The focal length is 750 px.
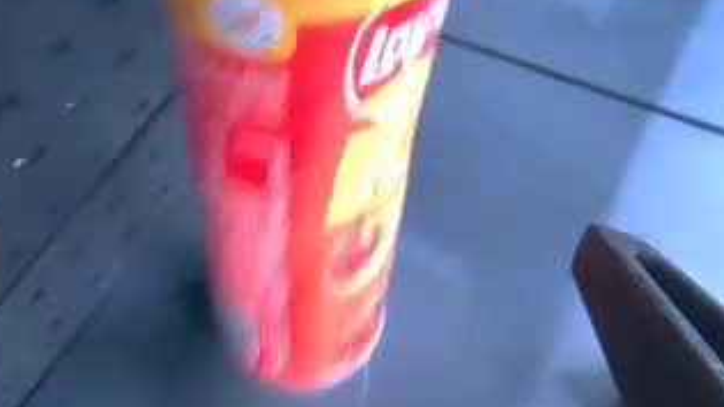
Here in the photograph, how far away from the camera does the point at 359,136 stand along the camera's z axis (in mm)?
174

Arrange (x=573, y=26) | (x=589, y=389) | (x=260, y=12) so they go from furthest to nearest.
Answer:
(x=573, y=26)
(x=589, y=389)
(x=260, y=12)

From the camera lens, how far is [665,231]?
341 millimetres

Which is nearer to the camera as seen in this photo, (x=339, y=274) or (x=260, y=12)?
(x=260, y=12)

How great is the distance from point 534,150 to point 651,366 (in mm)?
261

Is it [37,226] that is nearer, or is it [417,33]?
[417,33]

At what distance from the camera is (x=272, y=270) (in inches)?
8.33

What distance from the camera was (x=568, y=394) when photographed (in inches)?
11.50

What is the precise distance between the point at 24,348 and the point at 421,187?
0.595 ft

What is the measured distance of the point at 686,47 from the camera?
0.409m

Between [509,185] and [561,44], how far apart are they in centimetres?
9.5

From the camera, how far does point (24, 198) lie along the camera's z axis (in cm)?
22.8

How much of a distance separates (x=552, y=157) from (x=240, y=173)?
0.686ft

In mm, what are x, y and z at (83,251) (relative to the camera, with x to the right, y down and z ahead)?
(-104, 17, 271)

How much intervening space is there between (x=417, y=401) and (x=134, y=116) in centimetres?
14.9

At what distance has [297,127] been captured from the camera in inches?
6.57

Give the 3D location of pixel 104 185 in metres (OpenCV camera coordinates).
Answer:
(-0.095, -0.008, 0.270)

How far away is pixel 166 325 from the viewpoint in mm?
291

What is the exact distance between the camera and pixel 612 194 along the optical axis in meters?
0.350

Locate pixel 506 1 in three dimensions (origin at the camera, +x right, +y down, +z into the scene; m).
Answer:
(0.071, -0.103, 0.421)

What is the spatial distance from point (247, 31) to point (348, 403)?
0.560ft

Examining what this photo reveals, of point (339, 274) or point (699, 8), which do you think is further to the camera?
point (699, 8)

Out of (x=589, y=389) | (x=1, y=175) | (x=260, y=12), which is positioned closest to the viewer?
(x=260, y=12)
